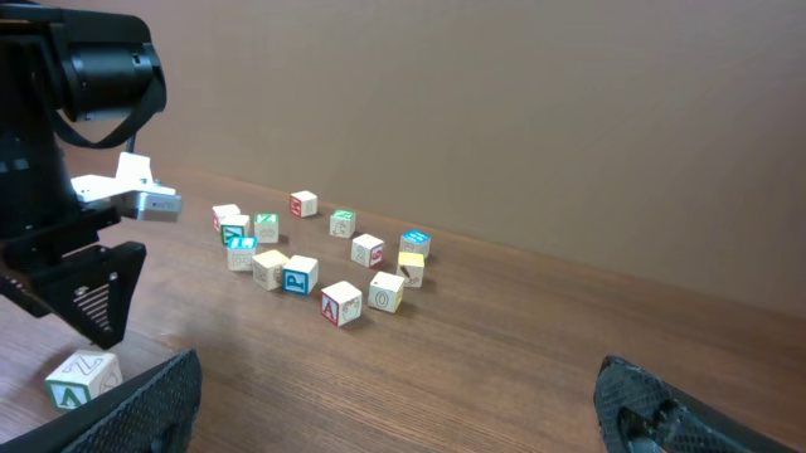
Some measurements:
**Question:** Lowering the maximum range of a depth filter until one of the blue-edged cube at 300,271 or the numeral cube at 85,376 is dropped, which goes first?
1) the blue-edged cube
2) the numeral cube
**Answer:** 1)

**Question:** Suppose someone exchanges the positions of the cream cube at 384,297 and the numeral cube at 85,376; where would the numeral cube at 85,376 sit relative to the cream cube at 384,297 in the photo, left or right?
1) left
2) right
**Answer:** 2)

**Question:** If tape were laid horizontally from the left edge of the picture, which would it reach only using more tape, the blue-edged cube at 300,271 or the numeral cube at 85,376?
1) the blue-edged cube
2) the numeral cube
**Answer:** 1)

**Question:** A shout from the camera bounces off each object. Which of the cream cube at 384,297 or the numeral cube at 85,376 sends its echo back quicker?
1) the numeral cube
2) the cream cube
**Answer:** 1)

